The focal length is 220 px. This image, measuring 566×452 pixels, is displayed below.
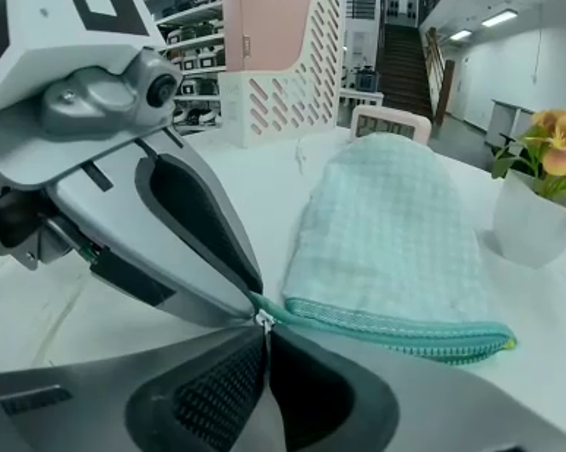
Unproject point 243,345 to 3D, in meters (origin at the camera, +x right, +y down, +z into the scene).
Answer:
(-0.013, 0.040, 0.068)

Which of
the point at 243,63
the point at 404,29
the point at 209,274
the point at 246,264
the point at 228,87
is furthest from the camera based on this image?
the point at 404,29

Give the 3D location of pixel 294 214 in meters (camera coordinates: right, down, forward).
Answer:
(0.011, -0.011, 0.208)

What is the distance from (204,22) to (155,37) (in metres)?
3.66

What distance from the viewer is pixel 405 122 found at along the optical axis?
310 millimetres

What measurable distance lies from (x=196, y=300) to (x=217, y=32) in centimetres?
337.3

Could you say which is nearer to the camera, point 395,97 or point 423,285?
point 423,285

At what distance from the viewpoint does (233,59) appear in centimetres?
29.5

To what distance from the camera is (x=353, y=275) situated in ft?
0.39

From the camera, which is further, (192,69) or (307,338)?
(192,69)

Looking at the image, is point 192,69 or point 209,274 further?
point 192,69

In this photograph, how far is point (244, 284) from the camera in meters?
0.12

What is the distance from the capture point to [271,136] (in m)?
0.38

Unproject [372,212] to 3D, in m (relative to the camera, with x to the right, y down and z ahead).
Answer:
(0.066, -0.009, 0.157)

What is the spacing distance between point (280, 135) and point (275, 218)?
253 mm

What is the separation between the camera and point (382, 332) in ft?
0.31

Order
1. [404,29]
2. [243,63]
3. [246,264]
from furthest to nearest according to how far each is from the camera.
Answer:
[404,29] > [243,63] > [246,264]

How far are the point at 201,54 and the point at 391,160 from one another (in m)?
3.50

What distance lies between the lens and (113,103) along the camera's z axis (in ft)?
0.25

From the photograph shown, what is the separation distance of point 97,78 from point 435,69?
17.183 ft

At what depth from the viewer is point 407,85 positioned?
11.382 ft

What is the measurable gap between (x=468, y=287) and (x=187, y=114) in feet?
12.89

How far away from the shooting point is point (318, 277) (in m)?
0.12
